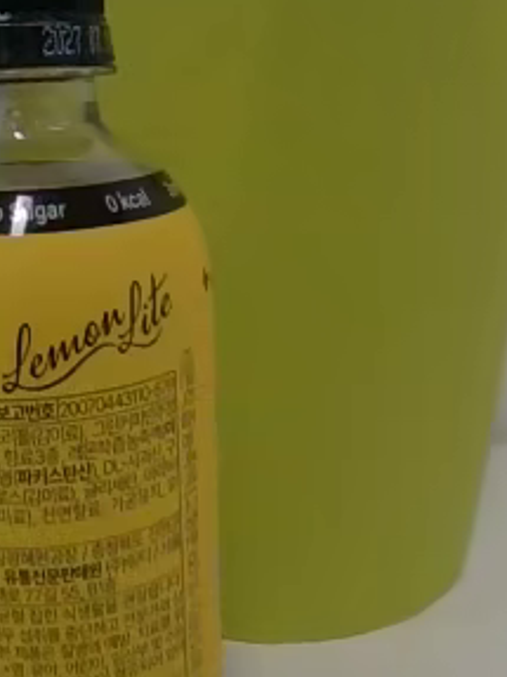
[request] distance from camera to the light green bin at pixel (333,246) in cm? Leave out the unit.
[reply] 25.9
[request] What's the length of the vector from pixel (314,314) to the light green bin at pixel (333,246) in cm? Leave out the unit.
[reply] 2.0
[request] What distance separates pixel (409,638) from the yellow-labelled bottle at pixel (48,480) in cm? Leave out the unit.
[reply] 20.2
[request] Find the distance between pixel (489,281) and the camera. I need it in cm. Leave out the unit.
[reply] 29.0
